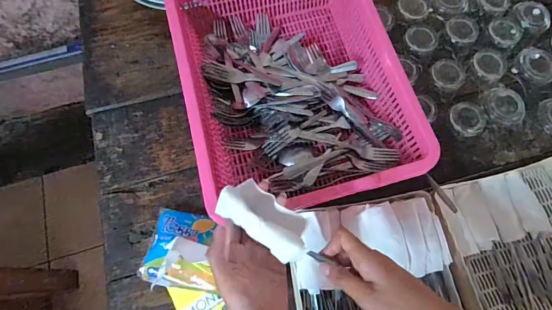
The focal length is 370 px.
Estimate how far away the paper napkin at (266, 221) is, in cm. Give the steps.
Edges: (223, 188), (307, 251)
True size ~ 10.2 cm
Size in pixels = sqrt((307 - 223)**2 + (251 - 188)**2) = 105 px
Distance from the camera = focal length * true size / size in pixels = 370 * 10.2 / 105 = 35.9 cm
